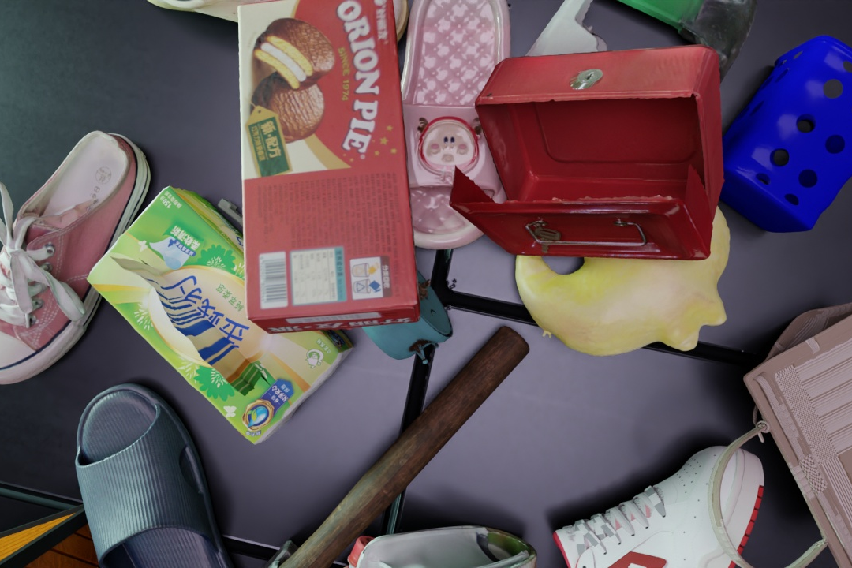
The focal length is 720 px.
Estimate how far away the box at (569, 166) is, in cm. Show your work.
Edge pixels: (455, 173), (723, 173)
Real size ≈ 18.9 cm
Size in the image = 723 - 455 = 268 px
Depth = focal length · real size / size in the image = 720 · 18.9 / 268 = 50.8 cm
